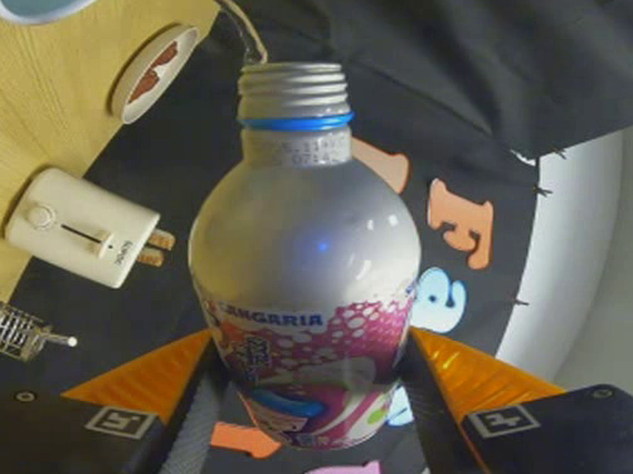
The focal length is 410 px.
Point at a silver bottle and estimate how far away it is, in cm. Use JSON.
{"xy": [306, 243], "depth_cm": 9.5}
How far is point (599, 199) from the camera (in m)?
1.511
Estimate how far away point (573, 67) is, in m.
0.795
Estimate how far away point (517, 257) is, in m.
1.153
